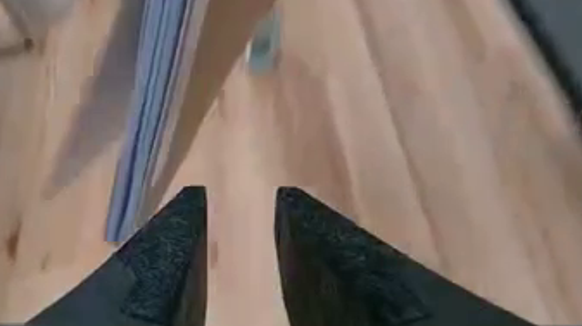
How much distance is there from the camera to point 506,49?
562mm

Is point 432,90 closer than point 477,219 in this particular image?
No

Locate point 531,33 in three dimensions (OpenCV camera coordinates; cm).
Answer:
(22.6, -12.5, 57.0)

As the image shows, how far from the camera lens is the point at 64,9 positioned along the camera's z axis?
0.659 m

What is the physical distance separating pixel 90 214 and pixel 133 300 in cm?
46.7

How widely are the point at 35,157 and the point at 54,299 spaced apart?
158mm

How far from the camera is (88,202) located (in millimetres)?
504

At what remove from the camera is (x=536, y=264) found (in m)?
0.447

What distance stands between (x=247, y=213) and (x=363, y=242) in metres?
0.407

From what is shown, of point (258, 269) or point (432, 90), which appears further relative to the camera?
point (432, 90)

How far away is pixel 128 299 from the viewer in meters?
0.063

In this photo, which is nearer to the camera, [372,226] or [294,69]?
[372,226]

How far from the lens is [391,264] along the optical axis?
3.07 inches

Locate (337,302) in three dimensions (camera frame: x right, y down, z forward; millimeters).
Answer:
(6, 18, 76)

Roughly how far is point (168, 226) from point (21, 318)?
43.4 centimetres

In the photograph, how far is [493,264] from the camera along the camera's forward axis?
1.476 ft

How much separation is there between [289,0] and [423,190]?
0.898 feet

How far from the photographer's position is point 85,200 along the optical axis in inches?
19.92

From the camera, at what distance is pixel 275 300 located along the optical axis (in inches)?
17.49

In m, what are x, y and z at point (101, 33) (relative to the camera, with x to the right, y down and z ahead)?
(-0.226, -0.154, 0.631)
